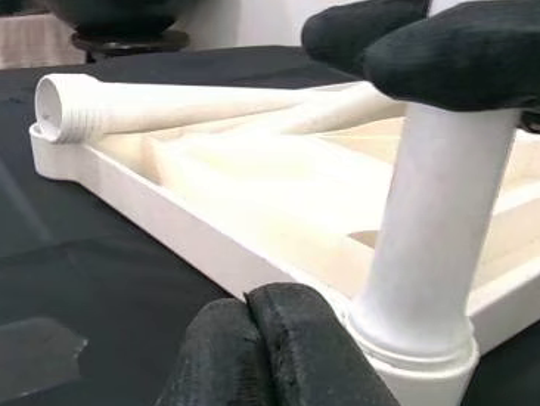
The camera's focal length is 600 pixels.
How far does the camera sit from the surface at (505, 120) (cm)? That's 19.0 cm.
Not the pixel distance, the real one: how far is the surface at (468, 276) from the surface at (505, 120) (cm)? Looks like 5.7 cm.
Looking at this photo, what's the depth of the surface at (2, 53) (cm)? I'd estimate 135.5 cm.
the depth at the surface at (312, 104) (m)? About 0.550 m from the camera.
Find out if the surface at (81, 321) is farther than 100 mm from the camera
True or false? true
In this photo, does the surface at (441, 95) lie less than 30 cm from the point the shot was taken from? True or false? true
